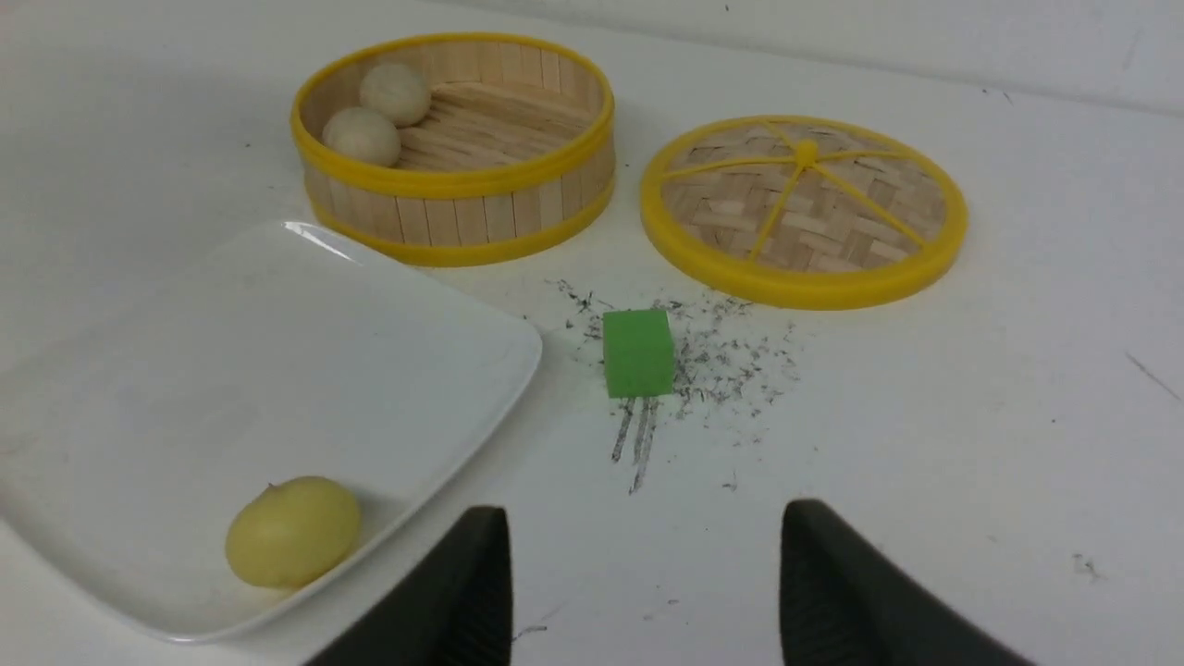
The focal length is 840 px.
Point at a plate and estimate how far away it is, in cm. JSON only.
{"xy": [302, 362], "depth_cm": 47.0}
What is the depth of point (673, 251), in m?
0.541
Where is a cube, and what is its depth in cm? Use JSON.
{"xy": [639, 343], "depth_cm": 44.1}
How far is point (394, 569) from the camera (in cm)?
37.5
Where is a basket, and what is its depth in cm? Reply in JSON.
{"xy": [495, 188], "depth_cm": 51.3}
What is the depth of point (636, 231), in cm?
57.7
